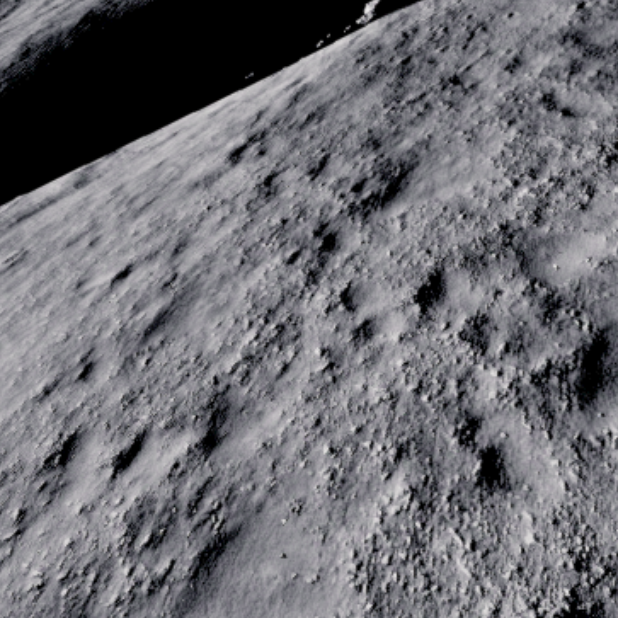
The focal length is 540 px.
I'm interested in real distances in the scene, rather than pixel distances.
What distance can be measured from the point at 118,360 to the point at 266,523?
12.4 ft

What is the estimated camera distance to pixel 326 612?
475cm

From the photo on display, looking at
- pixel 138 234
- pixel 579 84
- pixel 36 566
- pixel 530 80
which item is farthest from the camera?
pixel 138 234

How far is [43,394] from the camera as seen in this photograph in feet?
26.7

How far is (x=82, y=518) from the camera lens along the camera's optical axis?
6283 millimetres

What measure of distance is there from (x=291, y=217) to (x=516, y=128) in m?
3.78

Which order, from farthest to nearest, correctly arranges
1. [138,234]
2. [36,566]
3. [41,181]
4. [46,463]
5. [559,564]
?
[41,181]
[138,234]
[46,463]
[36,566]
[559,564]

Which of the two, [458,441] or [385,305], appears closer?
[458,441]

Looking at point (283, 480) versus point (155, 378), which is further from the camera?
point (155, 378)

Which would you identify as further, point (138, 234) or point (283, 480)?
point (138, 234)

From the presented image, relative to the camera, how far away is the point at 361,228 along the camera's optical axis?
8.09 m

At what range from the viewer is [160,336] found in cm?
807

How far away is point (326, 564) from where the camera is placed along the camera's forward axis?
5005 mm

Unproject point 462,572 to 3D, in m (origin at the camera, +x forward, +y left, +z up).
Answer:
(4.59, -1.15, -1.99)

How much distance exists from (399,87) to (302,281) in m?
5.70

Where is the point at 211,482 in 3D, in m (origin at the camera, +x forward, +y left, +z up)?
(5.99, 1.05, -1.79)

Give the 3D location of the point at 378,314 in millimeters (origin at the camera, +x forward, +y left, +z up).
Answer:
(6780, -827, -22)

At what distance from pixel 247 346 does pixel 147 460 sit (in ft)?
5.97

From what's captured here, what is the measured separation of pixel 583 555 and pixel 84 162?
7669cm

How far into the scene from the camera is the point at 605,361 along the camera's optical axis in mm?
5334

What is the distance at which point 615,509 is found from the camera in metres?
4.51

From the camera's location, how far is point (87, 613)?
5479mm

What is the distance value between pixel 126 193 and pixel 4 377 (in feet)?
17.6
